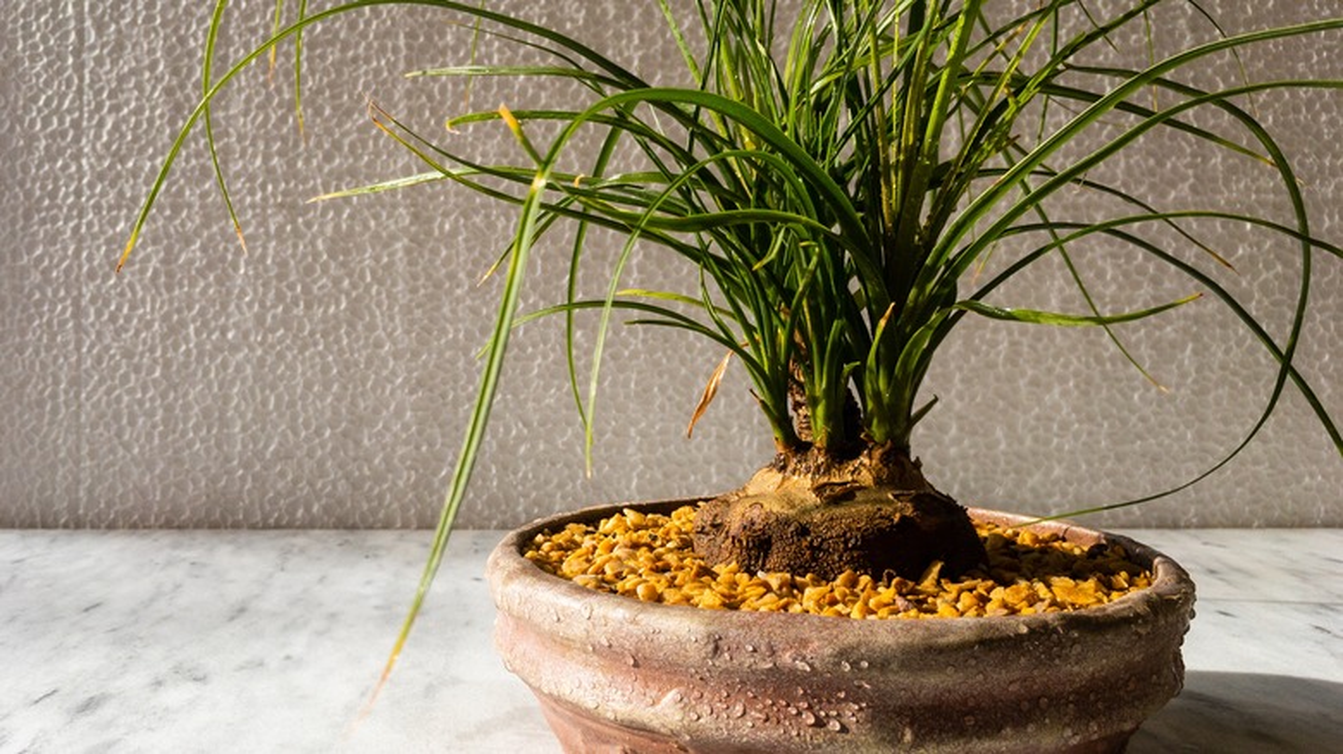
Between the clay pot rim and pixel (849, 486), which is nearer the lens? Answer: clay pot rim
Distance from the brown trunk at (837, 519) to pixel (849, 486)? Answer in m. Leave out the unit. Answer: 0.013
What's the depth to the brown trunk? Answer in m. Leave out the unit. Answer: 0.565
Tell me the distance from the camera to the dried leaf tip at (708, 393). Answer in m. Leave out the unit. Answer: 0.640
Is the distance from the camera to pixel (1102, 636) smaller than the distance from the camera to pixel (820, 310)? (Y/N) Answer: Y.
